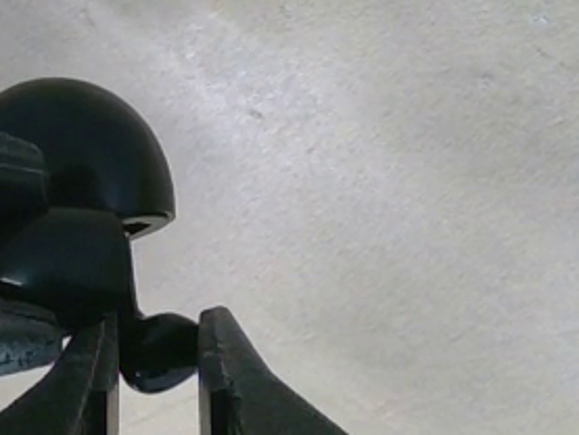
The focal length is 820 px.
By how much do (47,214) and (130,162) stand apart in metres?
0.021

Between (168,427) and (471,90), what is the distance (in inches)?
5.96

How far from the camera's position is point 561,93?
0.688 ft

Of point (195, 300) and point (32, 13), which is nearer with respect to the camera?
point (32, 13)

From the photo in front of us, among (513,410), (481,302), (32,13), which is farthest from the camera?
(513,410)

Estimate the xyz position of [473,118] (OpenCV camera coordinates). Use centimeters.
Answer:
(4.5, -2.5, 21.4)

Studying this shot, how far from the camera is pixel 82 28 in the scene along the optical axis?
20.6 centimetres

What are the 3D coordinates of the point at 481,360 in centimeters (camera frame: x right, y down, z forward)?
(5.6, 4.3, 25.5)

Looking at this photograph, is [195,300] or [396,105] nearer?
[396,105]

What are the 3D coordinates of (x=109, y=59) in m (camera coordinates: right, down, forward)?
(-0.047, -0.041, 0.211)

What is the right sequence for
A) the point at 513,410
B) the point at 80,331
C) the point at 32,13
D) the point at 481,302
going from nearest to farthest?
1. the point at 80,331
2. the point at 32,13
3. the point at 481,302
4. the point at 513,410

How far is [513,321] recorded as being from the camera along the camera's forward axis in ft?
0.807

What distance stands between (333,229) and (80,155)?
114 millimetres

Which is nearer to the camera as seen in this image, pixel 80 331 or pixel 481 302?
pixel 80 331

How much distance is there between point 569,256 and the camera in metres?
0.234

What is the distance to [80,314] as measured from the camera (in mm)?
119

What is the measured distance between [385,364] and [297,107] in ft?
0.293

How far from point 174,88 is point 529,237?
10.3 centimetres

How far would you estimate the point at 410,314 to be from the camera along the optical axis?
24.7 cm

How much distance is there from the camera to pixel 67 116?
133 millimetres

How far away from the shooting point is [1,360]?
0.109 m

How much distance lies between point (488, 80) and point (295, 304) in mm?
84

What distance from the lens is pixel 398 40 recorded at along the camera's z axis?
205 mm
